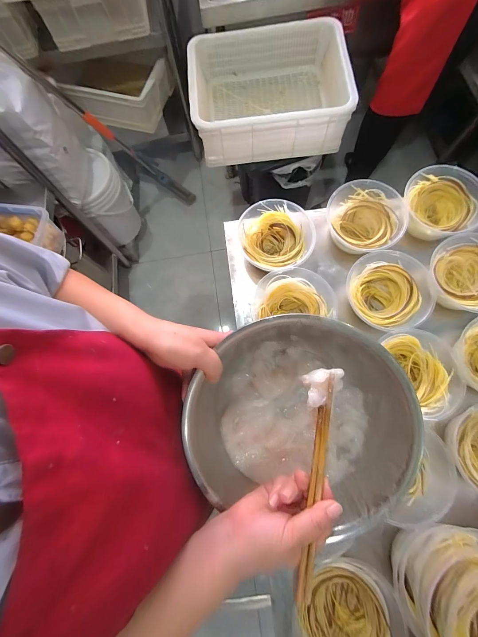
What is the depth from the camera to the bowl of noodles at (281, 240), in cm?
62.4
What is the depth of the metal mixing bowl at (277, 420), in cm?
36.6
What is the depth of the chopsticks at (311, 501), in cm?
29.8
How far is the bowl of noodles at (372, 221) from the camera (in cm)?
63.0
